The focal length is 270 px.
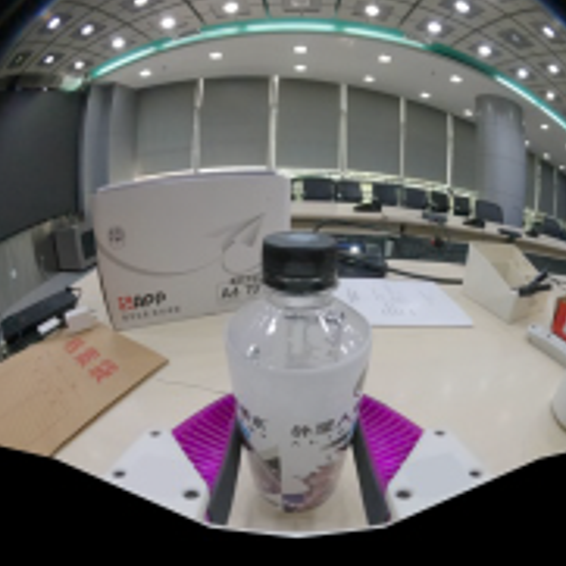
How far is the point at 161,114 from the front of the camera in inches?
155.68

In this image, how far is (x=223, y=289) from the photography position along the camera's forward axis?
431 mm

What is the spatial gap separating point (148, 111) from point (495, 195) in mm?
6347

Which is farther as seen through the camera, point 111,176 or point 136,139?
point 136,139

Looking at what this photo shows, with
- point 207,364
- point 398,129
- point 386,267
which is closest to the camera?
point 207,364

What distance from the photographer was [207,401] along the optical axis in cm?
26.1

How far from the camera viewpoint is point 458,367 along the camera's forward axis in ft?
0.975

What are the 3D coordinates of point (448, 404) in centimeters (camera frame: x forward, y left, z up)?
(23.9, -18.2, -13.5)

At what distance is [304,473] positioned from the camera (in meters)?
0.106

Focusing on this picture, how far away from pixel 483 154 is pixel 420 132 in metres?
1.819

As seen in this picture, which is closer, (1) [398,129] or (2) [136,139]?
(2) [136,139]

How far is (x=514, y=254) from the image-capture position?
50.9 cm

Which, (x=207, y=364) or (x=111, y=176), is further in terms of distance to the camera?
(x=111, y=176)

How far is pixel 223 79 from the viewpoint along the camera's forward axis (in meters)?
3.914

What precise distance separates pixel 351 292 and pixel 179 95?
5.276m

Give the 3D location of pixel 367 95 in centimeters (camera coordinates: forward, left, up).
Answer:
(436.8, -164.1, 383.3)

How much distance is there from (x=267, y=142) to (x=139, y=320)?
490.4 centimetres

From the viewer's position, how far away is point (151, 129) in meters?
4.038

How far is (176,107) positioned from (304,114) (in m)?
2.414

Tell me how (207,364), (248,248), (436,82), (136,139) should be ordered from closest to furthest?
(207,364) → (248,248) → (436,82) → (136,139)

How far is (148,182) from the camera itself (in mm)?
331

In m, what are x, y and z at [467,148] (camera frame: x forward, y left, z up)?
(4.928, -4.464, 3.372)

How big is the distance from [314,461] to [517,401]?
304 millimetres
